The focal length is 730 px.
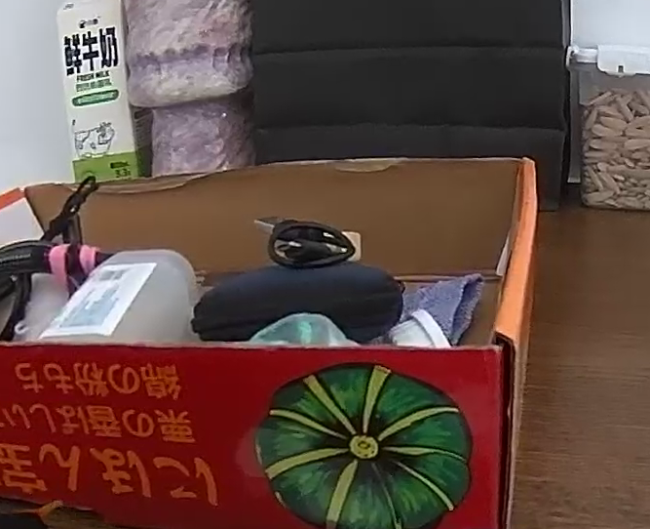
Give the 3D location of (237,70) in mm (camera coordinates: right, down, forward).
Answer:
(-82, -173, 631)

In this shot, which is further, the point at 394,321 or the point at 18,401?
the point at 394,321

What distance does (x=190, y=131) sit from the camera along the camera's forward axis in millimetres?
656

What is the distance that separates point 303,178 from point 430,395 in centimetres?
25.2

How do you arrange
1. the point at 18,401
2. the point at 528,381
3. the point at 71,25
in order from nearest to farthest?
the point at 18,401, the point at 528,381, the point at 71,25

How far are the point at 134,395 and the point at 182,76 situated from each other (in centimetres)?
47.1

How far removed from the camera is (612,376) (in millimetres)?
293

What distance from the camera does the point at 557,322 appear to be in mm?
349

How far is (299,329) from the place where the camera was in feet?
0.73

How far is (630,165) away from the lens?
0.52 metres

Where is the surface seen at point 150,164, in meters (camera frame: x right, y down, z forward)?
(-0.183, -0.106, 0.739)

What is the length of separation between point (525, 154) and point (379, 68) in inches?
5.32

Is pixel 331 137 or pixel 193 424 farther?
pixel 331 137

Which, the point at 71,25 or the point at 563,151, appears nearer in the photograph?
the point at 563,151

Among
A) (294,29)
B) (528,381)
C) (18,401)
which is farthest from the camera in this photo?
(294,29)

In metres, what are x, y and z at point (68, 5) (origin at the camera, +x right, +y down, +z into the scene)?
(-0.268, -0.266, 0.675)

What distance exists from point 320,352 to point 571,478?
0.11 m

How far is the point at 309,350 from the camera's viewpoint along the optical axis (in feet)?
0.60

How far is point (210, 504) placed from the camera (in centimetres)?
21.3

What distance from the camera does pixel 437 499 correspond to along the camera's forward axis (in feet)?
0.62

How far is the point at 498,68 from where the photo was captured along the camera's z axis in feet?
1.74

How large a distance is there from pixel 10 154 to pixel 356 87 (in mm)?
537

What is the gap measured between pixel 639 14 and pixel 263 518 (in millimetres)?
555
